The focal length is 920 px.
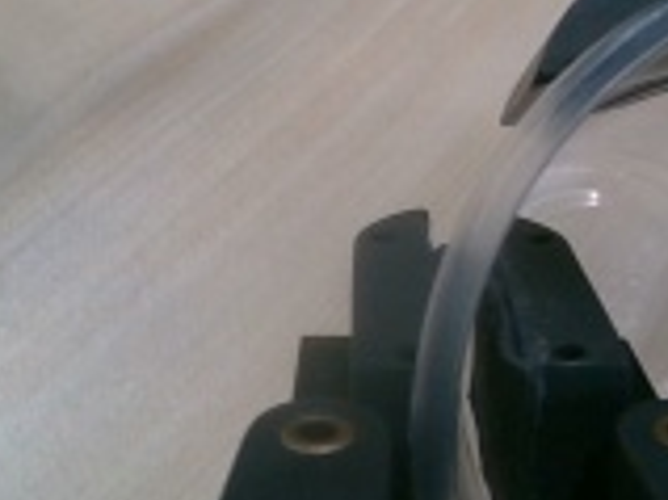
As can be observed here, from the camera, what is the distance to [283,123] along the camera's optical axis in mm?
203

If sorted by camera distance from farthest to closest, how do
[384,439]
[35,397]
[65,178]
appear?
1. [65,178]
2. [35,397]
3. [384,439]

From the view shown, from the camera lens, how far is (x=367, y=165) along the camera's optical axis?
206 millimetres

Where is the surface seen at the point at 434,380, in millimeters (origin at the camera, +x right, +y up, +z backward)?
(9, -11, -81)

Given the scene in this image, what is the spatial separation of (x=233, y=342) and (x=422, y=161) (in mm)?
67

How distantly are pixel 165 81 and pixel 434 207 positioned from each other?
0.215ft

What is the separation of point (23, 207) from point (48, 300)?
0.064 feet

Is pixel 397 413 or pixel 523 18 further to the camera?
pixel 523 18

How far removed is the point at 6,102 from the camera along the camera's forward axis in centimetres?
18.2

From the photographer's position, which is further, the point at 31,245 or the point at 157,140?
the point at 157,140

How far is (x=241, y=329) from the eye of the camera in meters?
0.175

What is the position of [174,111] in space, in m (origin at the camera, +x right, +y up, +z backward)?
(-0.034, 0.030, -0.195)

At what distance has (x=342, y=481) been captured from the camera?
0.067 m

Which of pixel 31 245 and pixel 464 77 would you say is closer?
pixel 31 245

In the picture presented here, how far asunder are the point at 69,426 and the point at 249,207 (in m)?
0.058

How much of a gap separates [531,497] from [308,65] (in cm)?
15.4

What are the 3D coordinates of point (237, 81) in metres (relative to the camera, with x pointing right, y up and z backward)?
(-0.021, 0.038, -0.204)

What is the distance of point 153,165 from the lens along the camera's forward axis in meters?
0.186

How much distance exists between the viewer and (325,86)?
8.39 inches

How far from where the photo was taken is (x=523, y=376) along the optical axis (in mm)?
77

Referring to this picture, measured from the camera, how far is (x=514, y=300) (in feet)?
0.276

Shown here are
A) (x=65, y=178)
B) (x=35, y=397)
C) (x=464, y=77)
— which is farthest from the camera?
(x=464, y=77)

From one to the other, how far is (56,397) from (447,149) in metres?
0.107
